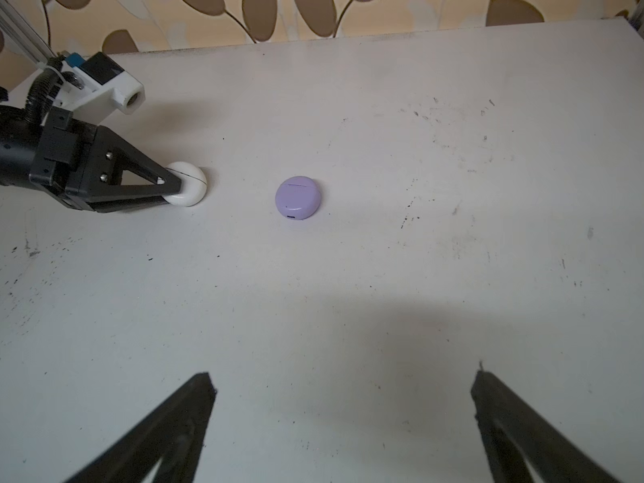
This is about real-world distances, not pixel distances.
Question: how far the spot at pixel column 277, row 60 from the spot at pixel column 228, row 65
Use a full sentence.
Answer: The actual distance between the spot at pixel column 277, row 60 and the spot at pixel column 228, row 65 is close to 9.4cm.

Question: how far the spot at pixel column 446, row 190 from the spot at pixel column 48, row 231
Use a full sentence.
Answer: The actual distance between the spot at pixel column 446, row 190 and the spot at pixel column 48, row 231 is close to 47.3cm.

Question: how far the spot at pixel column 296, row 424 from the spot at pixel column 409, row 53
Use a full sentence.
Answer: The actual distance between the spot at pixel column 296, row 424 and the spot at pixel column 409, row 53 is close to 49.6cm.

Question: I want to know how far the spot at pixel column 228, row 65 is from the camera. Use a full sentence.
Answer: The spot at pixel column 228, row 65 has a depth from the camera of 50.0cm.

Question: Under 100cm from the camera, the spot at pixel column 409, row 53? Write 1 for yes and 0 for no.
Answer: 1

